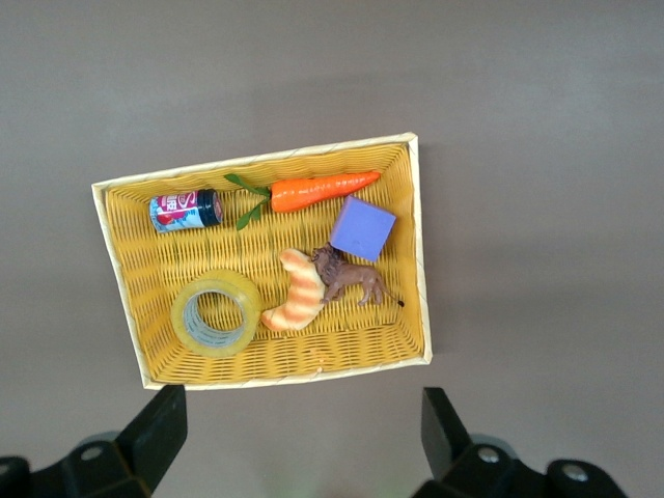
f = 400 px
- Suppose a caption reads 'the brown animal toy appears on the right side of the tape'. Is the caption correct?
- Yes.
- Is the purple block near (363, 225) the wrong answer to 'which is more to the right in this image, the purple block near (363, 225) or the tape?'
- No.
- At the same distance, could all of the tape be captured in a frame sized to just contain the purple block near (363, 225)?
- No.
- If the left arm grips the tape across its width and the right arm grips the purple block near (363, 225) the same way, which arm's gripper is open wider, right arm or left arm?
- Left arm.
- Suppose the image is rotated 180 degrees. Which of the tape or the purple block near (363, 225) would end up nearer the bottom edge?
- The purple block.
